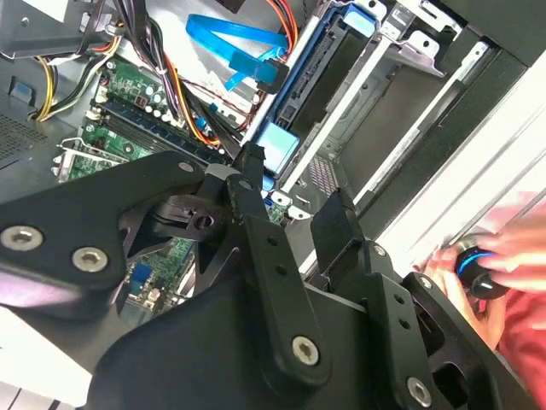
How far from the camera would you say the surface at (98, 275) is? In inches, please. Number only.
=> 2.4
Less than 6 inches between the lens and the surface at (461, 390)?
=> Yes
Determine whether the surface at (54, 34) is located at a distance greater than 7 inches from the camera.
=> Yes
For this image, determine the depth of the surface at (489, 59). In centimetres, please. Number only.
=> 16.9
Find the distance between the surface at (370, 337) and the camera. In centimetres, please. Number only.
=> 8.1
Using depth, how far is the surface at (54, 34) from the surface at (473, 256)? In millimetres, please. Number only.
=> 457
